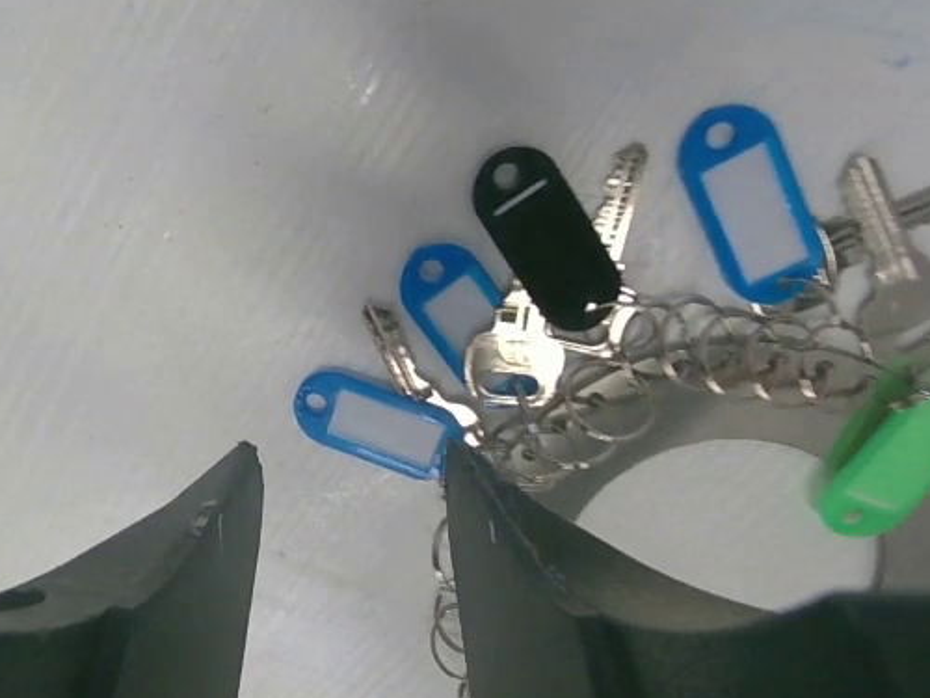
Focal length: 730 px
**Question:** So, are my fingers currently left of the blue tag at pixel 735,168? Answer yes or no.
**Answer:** yes

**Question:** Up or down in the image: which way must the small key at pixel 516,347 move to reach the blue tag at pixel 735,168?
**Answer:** up

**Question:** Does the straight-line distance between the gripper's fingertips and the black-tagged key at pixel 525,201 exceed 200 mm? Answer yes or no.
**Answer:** no

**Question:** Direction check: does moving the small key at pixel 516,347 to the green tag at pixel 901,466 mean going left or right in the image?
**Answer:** right

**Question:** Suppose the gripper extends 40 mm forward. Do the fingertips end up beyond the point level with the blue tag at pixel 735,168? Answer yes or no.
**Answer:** no

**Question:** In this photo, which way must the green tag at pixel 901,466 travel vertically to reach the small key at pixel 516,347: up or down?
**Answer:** up

